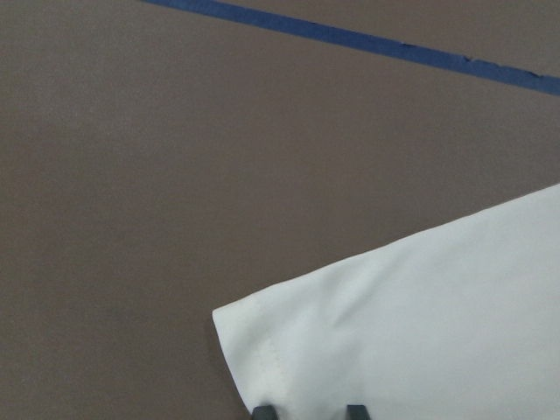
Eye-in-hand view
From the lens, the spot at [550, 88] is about 189 mm away.
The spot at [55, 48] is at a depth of 200 mm.
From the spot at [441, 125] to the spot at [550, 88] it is 57 mm.
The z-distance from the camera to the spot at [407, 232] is 171 mm.
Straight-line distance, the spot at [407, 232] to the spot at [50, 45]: 193 mm.
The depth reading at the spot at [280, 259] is 169 mm.
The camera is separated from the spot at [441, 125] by 185 mm.
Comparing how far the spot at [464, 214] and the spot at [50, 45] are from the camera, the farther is the spot at [50, 45].
